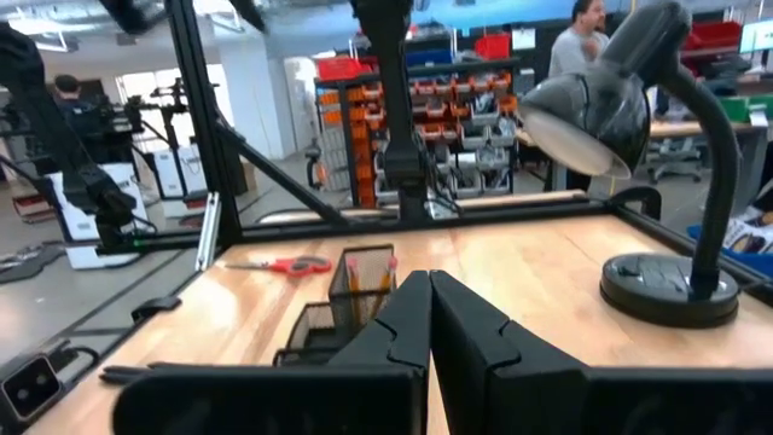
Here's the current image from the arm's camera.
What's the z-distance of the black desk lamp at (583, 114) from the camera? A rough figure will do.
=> Roughly 35 cm.
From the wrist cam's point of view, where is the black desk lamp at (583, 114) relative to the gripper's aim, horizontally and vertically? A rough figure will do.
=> Correction is 16 cm right and 2 cm up.
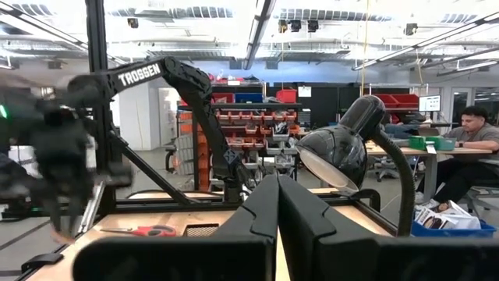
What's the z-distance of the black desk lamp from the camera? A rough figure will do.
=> Roughly 40 cm.
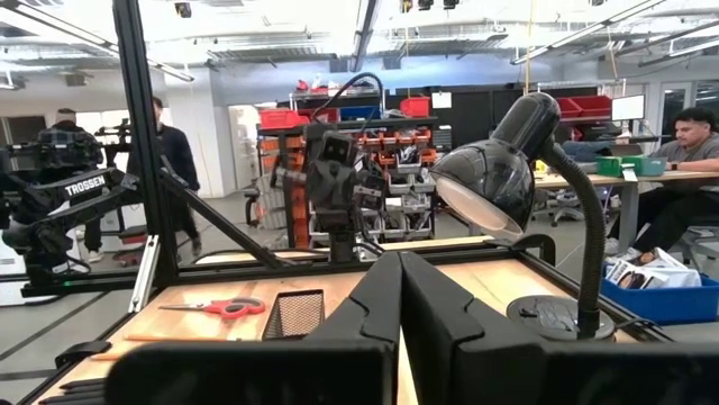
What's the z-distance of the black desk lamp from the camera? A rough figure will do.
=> Roughly 40 cm.
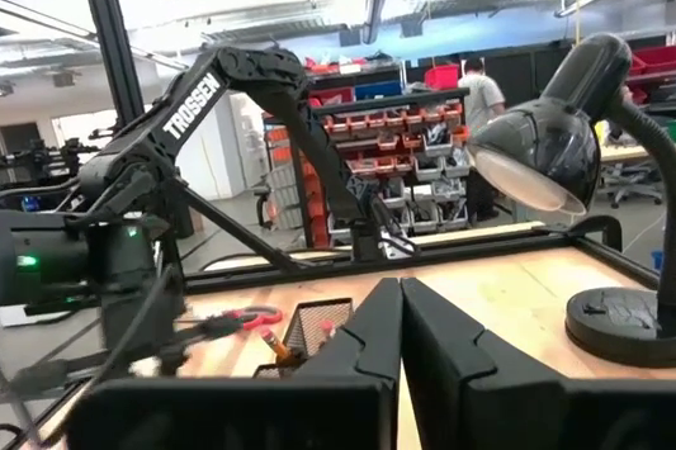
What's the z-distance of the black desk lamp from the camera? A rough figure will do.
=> Roughly 41 cm.
